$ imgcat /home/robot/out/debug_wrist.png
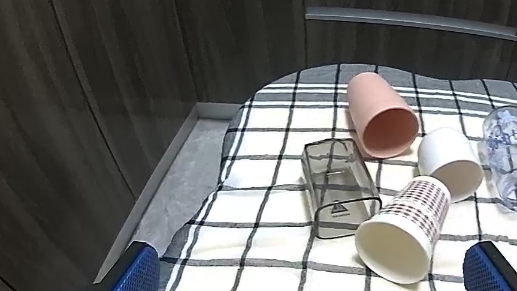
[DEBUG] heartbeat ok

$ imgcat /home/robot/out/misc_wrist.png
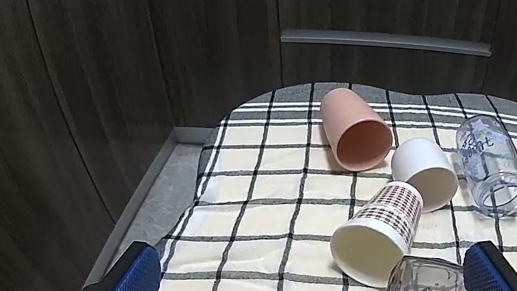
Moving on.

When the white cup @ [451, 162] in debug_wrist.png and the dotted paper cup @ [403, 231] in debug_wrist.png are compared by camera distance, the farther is the white cup.
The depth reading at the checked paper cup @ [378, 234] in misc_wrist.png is 291 mm.
